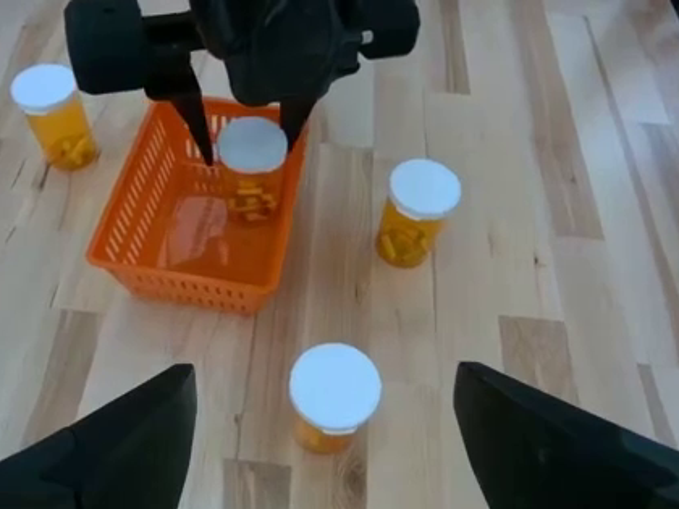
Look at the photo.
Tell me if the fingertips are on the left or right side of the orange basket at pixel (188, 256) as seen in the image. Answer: right
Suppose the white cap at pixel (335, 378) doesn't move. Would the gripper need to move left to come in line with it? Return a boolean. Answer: false
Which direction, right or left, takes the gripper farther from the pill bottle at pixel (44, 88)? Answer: right
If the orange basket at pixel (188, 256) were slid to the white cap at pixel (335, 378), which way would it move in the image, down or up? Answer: down
